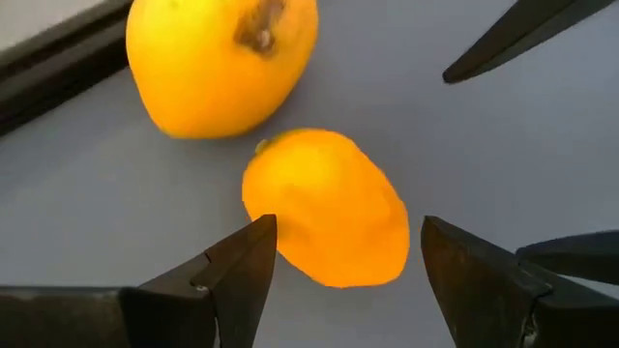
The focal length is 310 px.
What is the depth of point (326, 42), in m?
0.181
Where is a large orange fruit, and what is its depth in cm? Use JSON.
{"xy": [314, 183], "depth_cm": 11.0}
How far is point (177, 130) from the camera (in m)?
0.121
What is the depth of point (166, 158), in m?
0.152
